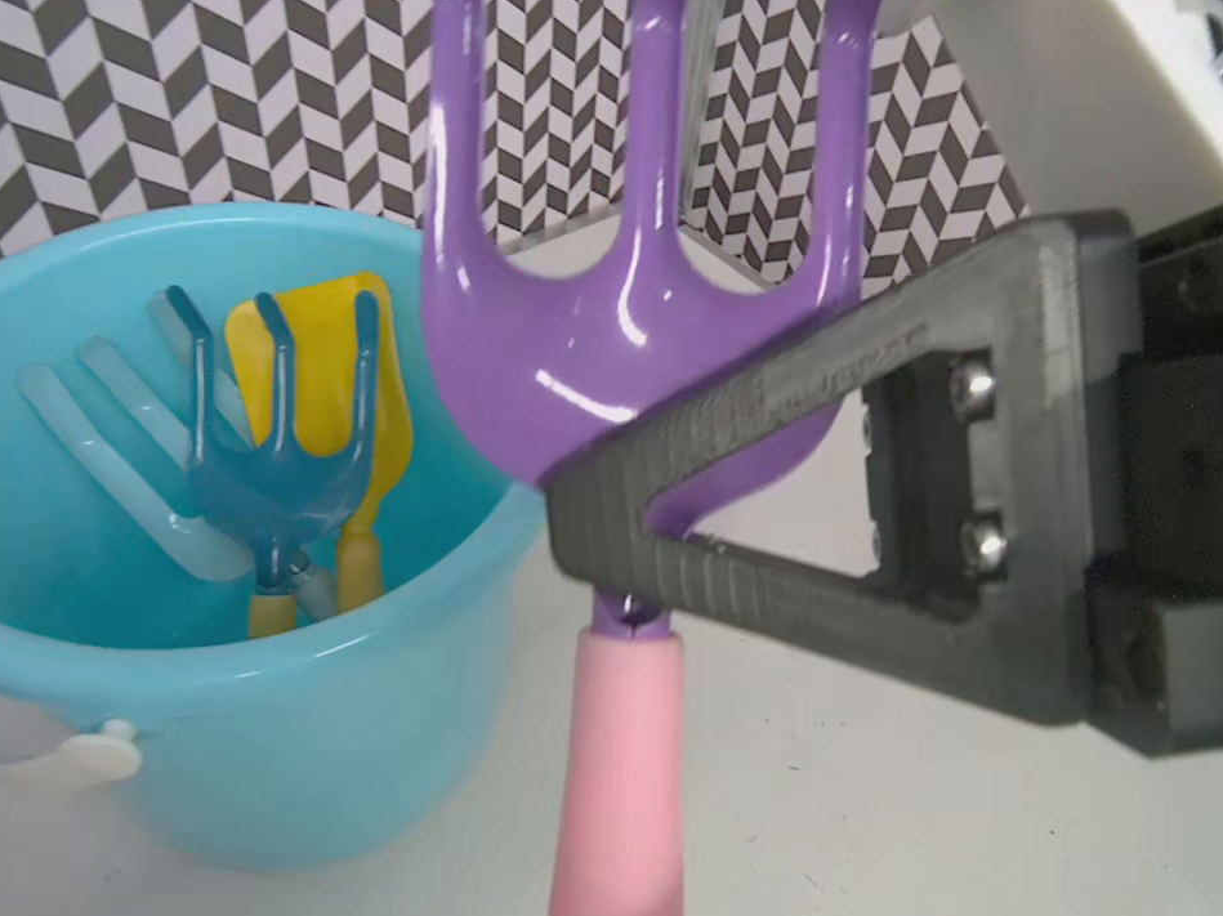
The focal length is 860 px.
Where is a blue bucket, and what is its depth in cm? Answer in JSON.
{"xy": [302, 738], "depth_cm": 28.7}
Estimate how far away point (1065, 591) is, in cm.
11.9
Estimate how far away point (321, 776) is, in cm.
31.0
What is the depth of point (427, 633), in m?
0.281
